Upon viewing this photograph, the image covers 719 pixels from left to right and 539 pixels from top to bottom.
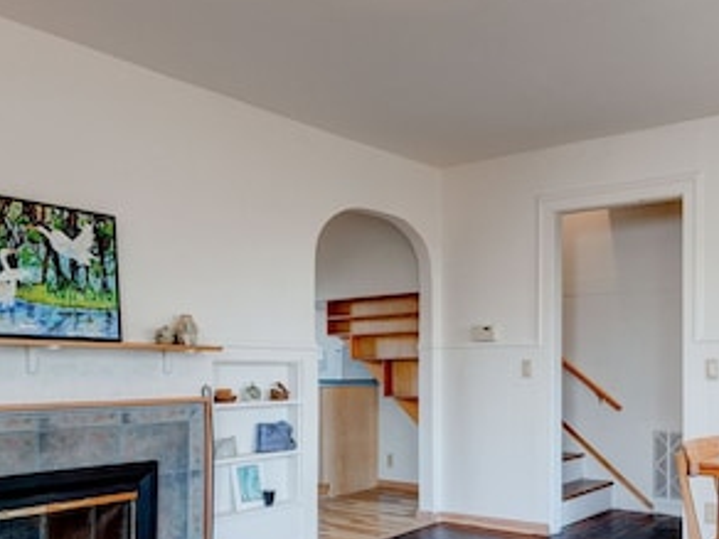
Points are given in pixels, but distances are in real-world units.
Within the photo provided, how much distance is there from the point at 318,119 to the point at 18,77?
1.60m

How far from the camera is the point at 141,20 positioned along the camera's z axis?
349cm

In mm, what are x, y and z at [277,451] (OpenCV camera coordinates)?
(-450, 1060, 4283)

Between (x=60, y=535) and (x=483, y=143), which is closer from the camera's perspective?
(x=60, y=535)

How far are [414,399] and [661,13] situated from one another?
4042 mm

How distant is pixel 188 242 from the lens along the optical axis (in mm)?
4075

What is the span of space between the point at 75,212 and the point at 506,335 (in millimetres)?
2795

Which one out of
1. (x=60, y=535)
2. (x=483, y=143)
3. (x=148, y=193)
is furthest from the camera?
(x=483, y=143)

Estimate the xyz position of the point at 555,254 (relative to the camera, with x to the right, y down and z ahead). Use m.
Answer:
(1.38, -0.10, 4.96)

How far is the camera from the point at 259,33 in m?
3.53

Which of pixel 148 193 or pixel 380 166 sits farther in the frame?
pixel 380 166

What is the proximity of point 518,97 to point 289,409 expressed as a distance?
7.38ft

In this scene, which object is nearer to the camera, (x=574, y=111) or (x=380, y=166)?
(x=574, y=111)

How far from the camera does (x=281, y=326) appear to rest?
4450 millimetres

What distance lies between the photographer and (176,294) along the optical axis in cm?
398

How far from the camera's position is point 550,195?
4.97m

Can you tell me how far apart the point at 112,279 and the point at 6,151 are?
0.66 metres

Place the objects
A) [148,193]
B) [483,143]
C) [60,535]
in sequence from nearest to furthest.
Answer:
[60,535] < [148,193] < [483,143]

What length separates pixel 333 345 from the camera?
718 cm

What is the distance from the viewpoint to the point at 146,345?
11.9 ft

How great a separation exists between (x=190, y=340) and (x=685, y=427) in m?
2.84

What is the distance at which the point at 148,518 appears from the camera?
11.8 ft

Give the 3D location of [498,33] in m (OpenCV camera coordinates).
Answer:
(0.64, -1.05, 3.34)
